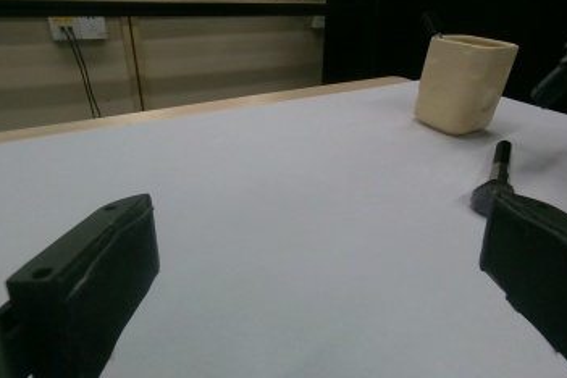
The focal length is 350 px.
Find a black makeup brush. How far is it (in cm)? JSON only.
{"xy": [499, 167], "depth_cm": 34.2}
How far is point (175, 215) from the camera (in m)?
0.271
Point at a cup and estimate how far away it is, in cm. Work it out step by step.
Position in the image: (469, 60)
Edge pixels: (421, 74), (501, 94)
Span in the image = √((501 - 421)² + (94 - 74)²) = 82 px
Physical span ≈ 9.9 cm
Depth = focal length × physical span / span in the image = 350 × 9.9 / 82 = 42.3 cm
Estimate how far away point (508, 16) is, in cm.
101.8
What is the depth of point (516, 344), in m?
0.191
